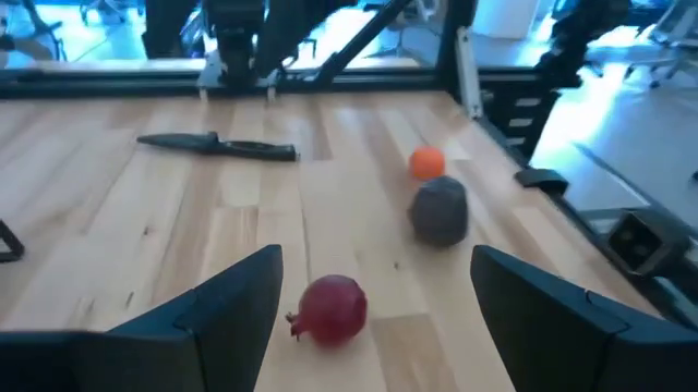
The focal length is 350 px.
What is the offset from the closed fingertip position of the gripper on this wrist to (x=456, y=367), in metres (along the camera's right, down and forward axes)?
(0.062, 0.096, 0.132)

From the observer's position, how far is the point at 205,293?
0.233 feet

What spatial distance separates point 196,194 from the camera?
376 mm

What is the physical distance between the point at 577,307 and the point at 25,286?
369mm

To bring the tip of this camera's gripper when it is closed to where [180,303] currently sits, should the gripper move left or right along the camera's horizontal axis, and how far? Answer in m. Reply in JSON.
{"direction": "left", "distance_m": 0.042}

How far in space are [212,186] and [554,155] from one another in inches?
83.95

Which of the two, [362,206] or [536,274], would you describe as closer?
[536,274]

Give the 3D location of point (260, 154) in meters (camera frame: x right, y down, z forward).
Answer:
(-0.111, -0.056, 0.431)

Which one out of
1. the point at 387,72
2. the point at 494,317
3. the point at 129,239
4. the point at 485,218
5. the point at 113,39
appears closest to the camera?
the point at 494,317

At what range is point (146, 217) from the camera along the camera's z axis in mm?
344

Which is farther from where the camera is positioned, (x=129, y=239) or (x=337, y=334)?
(x=129, y=239)

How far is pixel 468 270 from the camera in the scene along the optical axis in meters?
0.309

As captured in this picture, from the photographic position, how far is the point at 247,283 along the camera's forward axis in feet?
0.251

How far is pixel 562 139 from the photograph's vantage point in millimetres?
2183

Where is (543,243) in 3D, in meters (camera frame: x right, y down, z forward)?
(0.186, 0.042, 0.340)

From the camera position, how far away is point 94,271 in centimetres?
29.0

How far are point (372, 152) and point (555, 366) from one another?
0.398 meters

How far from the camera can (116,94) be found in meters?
0.556

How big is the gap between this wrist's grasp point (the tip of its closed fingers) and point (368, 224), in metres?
0.241

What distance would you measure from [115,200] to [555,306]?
40.6 cm

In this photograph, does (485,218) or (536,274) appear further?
(485,218)

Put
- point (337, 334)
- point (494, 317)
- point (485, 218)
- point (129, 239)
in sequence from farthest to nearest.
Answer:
point (485, 218), point (129, 239), point (337, 334), point (494, 317)

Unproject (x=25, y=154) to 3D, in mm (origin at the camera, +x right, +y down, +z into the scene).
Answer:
(-392, -55, 421)

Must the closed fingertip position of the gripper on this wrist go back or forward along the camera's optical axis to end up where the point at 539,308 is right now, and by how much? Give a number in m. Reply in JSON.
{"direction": "back", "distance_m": 0.035}

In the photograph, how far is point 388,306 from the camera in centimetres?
27.7

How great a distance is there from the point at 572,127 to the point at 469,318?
253.7 cm

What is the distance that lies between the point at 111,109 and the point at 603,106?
3.142m
